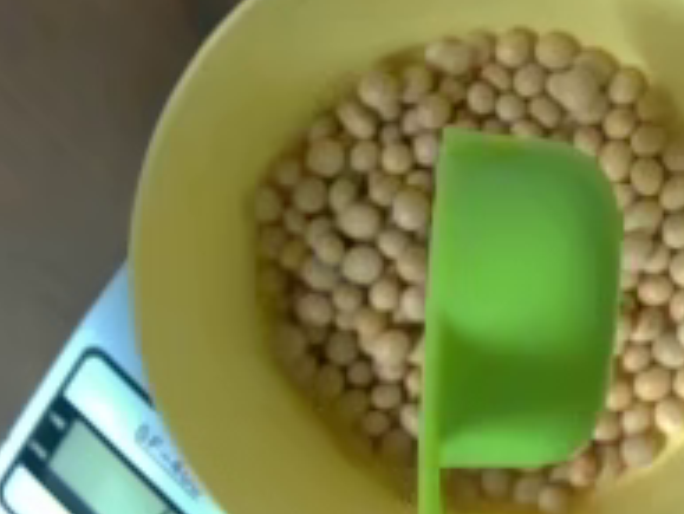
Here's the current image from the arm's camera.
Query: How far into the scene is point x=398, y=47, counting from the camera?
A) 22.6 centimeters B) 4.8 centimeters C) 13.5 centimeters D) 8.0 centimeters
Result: A)
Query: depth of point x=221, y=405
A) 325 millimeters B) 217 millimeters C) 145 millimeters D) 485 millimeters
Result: B)
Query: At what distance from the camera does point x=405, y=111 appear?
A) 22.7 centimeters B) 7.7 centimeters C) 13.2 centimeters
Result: A)
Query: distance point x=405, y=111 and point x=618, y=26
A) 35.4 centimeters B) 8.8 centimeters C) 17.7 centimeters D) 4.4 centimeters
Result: D)
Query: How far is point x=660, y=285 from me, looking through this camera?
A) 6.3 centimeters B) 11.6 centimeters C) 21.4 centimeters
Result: C)
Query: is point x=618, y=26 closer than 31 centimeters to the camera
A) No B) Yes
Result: B)
